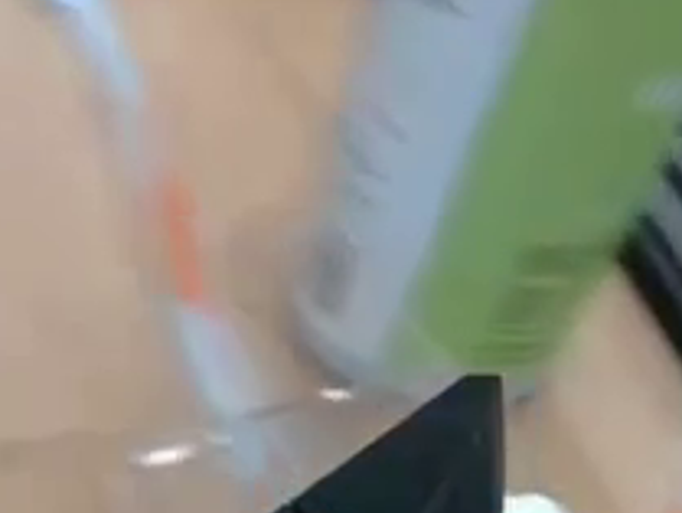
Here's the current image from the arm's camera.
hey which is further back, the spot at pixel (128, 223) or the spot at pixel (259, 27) the spot at pixel (259, 27)
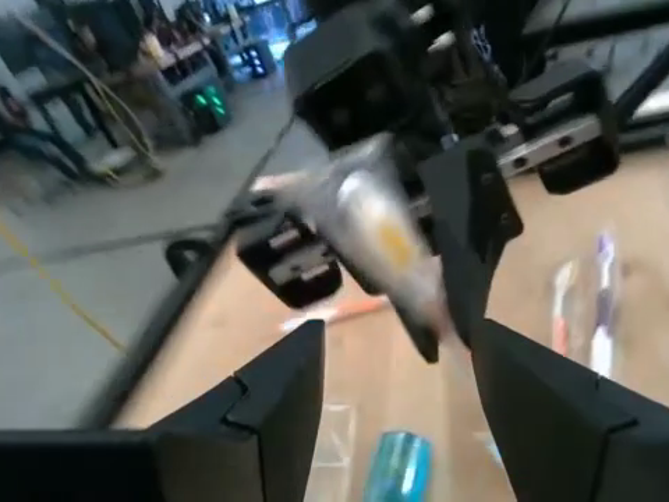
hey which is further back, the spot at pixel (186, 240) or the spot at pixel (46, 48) the spot at pixel (46, 48)
